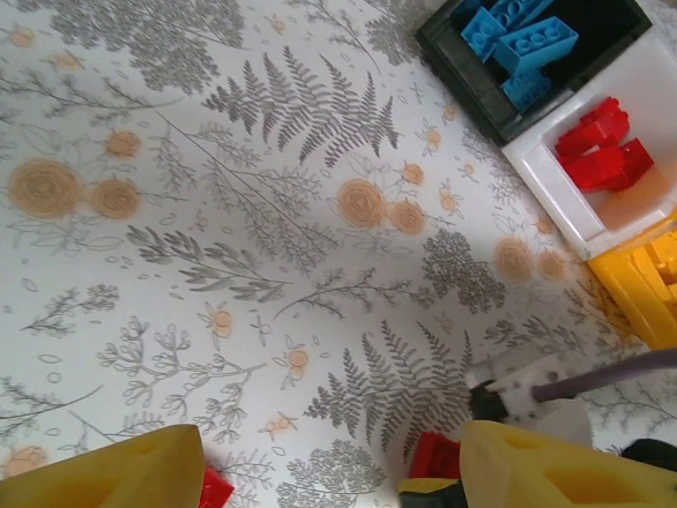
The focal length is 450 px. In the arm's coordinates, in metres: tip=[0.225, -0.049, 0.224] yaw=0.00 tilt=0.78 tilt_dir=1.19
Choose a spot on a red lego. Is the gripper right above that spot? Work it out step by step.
Red lego: pixel (437, 455)
Going straight down, the gripper lands at: (217, 412)
Error right in the picture ≈ 0.150 m
Error up in the picture ≈ -0.032 m
Picture right, in the arm's axes = (cos(yaw), sin(yaw)) = (cos(0.00), sin(0.00)) = (1.000, 0.000)
Picture up, in the arm's axes = (-sin(yaw), cos(yaw)) = (0.000, 1.000)
Move = error right × picture right + error up × picture up = 0.150 × (1.000, 0.000) + (-0.032) × (0.000, 1.000) = (0.150, -0.032) m
Target = tip + move = (0.225, -0.049) + (0.150, -0.032) = (0.375, -0.081) m
Distance to move = √(0.150² + (-0.032)²) = 0.153 m
Lined up (within 0.02 m)? 0.153 ≥ 0.02, so no
